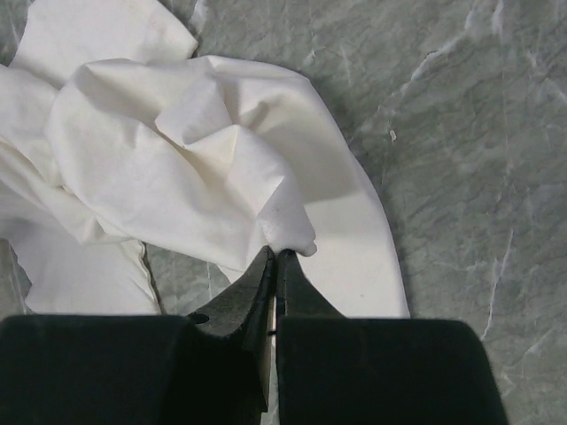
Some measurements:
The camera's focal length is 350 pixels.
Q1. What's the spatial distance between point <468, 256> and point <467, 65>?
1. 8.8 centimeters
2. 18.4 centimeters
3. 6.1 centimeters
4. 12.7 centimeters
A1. 4.

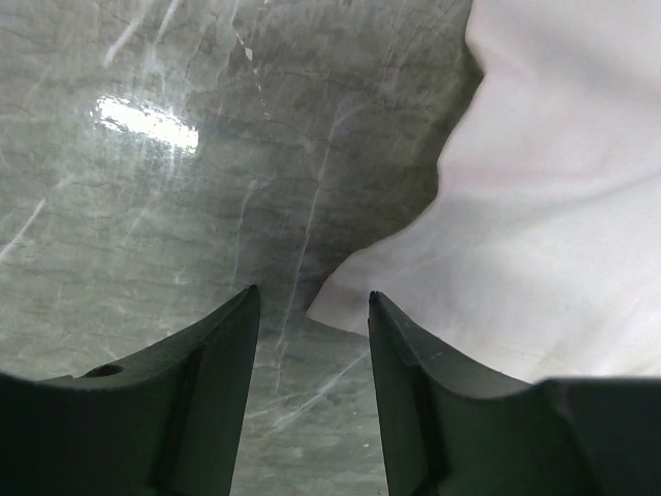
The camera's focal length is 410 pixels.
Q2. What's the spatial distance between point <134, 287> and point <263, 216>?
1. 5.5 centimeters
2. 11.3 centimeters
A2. 1.

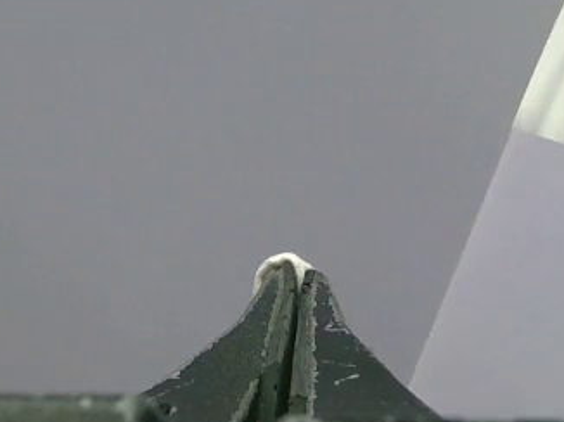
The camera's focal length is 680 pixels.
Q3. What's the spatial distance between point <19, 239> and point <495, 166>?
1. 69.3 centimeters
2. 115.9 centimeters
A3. 1.

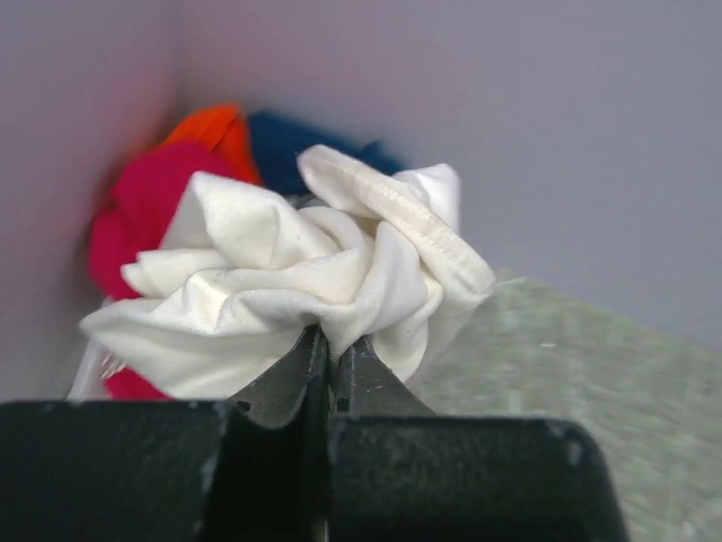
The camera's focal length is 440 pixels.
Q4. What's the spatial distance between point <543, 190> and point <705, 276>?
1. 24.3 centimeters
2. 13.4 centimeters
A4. 1.

